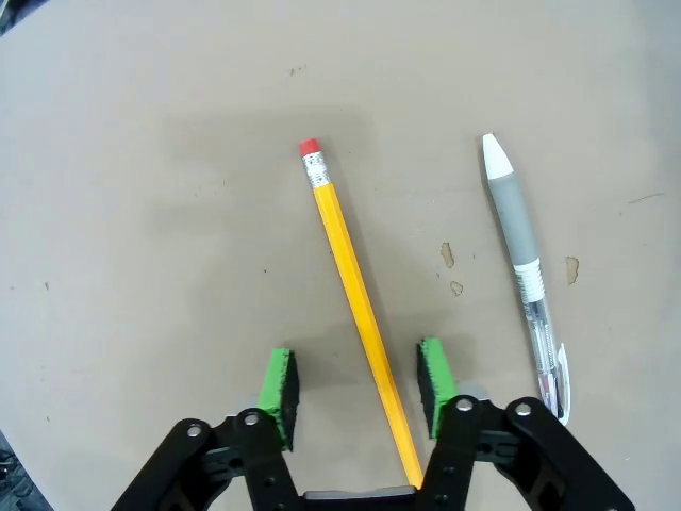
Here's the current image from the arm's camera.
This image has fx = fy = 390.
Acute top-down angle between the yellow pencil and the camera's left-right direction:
72°
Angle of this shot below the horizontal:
78°
